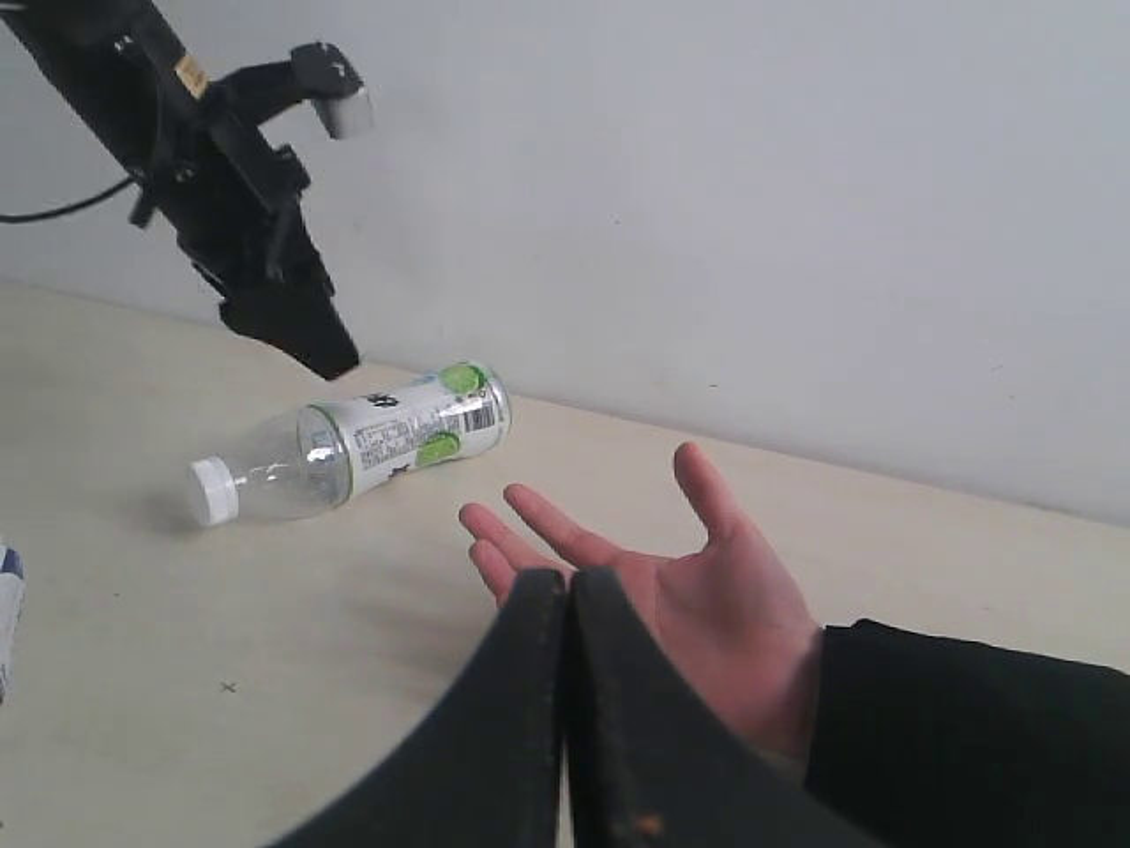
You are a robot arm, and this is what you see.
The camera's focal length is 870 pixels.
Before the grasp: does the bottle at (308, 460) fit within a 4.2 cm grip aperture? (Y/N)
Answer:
N
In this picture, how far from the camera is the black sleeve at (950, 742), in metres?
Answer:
I'd estimate 0.294 m.
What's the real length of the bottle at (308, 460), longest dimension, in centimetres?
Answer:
close to 22.1 cm
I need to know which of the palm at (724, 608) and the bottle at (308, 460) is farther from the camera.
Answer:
It's the bottle.
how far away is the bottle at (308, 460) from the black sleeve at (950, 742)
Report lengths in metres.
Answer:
Roughly 0.411 m in a straight line.
